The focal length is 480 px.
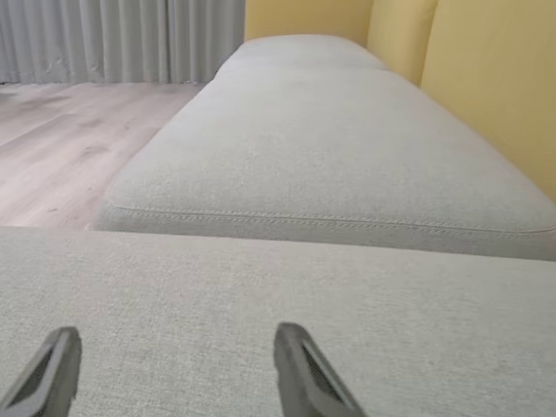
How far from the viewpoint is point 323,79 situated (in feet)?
3.946

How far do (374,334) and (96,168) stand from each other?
1.693 meters

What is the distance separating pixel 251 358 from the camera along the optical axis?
234 millimetres

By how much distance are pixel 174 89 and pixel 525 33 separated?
2.810m

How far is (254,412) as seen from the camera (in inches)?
7.87

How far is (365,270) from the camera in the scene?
34.8cm

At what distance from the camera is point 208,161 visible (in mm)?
633

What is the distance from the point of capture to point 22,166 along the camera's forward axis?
5.796 feet

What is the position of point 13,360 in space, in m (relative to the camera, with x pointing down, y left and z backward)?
(0.074, 0.130, -0.211)

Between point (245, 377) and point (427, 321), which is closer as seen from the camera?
point (245, 377)

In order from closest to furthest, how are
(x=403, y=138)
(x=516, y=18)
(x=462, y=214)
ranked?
(x=462, y=214) < (x=403, y=138) < (x=516, y=18)

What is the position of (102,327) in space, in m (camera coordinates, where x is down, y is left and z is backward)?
(0.063, 0.094, -0.244)

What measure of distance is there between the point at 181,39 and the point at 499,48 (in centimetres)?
298.7

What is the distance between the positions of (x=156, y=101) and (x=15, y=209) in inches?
68.66

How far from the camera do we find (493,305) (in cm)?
31.4

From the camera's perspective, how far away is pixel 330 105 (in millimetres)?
918

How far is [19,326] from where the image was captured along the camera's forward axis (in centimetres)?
23.6

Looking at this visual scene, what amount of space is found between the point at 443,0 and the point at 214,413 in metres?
1.436

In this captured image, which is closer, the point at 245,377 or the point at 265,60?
the point at 245,377

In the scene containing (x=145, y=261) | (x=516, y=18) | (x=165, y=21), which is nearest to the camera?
(x=145, y=261)

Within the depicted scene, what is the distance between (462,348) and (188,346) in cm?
14.2

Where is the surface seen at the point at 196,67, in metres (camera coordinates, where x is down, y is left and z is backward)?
(-1.011, 0.603, -3.676)
